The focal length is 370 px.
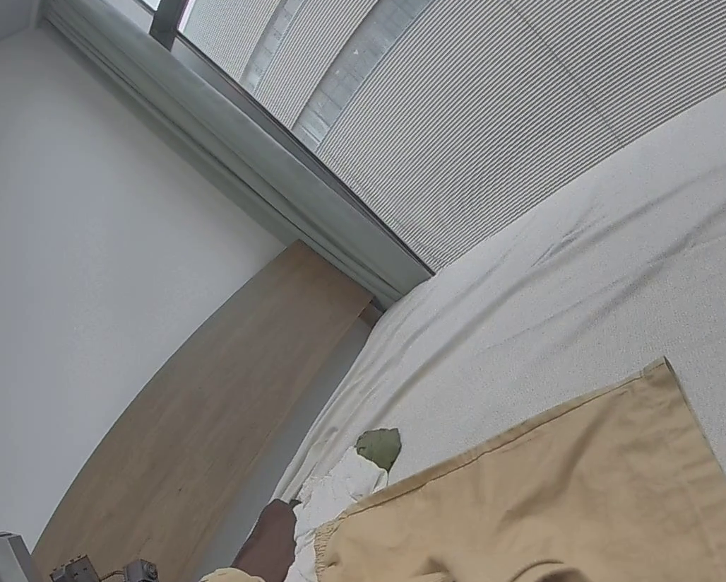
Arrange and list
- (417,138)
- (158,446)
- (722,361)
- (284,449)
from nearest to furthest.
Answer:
(722,361) < (158,446) < (284,449) < (417,138)

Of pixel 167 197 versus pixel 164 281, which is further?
pixel 167 197

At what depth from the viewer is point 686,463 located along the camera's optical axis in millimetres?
148

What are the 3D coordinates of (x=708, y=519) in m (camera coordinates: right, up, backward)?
(0.181, -0.116, -0.111)

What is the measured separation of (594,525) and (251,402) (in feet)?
3.598

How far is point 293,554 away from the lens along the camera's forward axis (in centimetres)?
49.5

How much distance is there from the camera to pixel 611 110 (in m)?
0.866

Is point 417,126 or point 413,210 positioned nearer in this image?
point 417,126

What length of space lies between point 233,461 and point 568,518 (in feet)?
3.360

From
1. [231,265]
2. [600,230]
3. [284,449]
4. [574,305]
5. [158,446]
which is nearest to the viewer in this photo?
[574,305]

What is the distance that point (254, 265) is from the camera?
1.505m

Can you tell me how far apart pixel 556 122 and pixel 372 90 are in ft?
1.979

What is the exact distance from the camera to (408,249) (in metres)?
1.479

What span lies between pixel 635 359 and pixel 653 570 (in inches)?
7.43

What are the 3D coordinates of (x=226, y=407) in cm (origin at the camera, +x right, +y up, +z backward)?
(-42.6, -32.7, -109.7)

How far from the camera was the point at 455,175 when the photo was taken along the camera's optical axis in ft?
4.045

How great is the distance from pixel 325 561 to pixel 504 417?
28.6 centimetres

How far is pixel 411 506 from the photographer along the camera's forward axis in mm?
372

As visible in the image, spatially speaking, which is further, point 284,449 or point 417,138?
point 417,138

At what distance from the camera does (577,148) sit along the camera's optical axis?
3.175 ft

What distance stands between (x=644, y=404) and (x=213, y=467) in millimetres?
1087

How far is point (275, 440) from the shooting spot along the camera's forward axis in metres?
1.114

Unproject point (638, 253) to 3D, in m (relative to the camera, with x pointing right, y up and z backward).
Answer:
(0.323, 0.064, -0.370)
